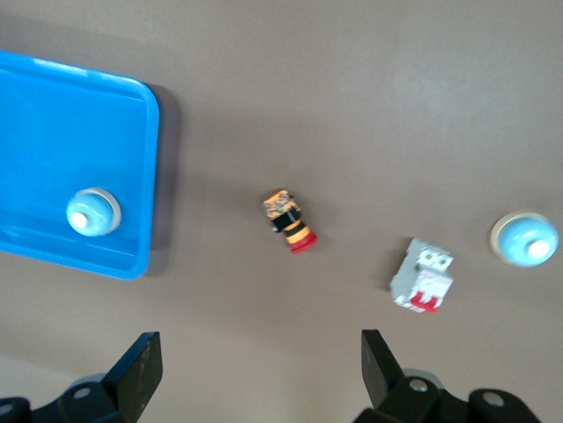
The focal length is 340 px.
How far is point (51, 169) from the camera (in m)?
0.460
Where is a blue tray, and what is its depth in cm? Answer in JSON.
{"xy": [79, 128], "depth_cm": 43.7}
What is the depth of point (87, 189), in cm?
45.2
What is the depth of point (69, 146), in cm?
44.7
